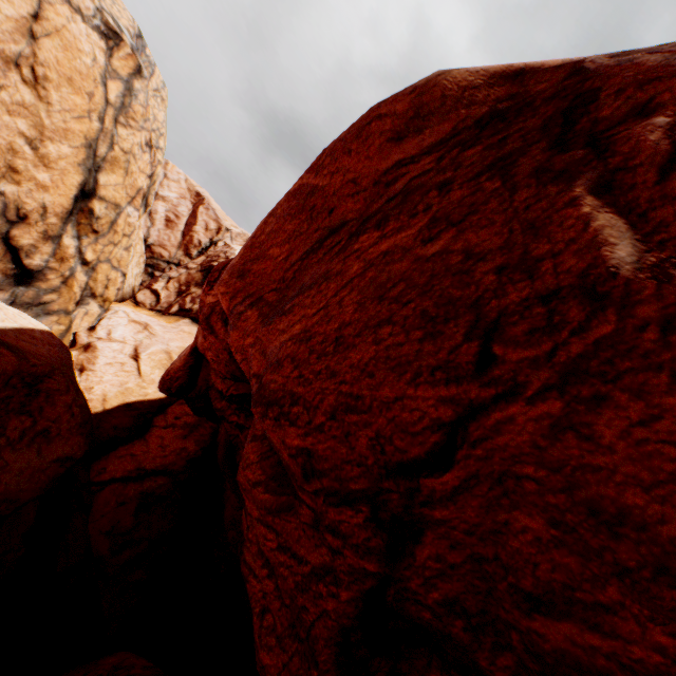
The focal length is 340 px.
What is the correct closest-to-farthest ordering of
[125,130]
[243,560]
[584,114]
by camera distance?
[584,114] → [243,560] → [125,130]

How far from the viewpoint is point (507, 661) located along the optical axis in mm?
2936

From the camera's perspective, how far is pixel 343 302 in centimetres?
407

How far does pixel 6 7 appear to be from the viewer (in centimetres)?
1212

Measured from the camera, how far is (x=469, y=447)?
301cm

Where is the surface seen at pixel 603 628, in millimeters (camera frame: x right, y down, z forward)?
(1847, 2023, 2350)

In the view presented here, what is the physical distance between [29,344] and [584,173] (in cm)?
839

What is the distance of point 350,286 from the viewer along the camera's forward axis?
163 inches

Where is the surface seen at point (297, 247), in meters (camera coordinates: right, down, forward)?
(-0.64, -1.42, 5.32)

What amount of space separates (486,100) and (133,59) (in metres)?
21.9

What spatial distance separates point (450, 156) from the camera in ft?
14.2

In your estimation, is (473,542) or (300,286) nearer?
(473,542)

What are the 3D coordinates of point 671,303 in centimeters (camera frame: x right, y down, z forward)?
(246, -25, 249)

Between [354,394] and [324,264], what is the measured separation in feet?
6.47

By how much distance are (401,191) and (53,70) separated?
1896 cm

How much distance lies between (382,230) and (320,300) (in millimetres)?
1191

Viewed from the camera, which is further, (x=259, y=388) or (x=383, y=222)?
(x=259, y=388)

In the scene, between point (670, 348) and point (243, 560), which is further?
point (243, 560)

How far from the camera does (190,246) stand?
3619 centimetres

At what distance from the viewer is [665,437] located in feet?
7.43

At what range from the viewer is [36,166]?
15.2m

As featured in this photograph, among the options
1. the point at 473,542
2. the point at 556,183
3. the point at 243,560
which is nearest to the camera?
the point at 473,542

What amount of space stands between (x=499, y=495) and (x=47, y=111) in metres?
21.6
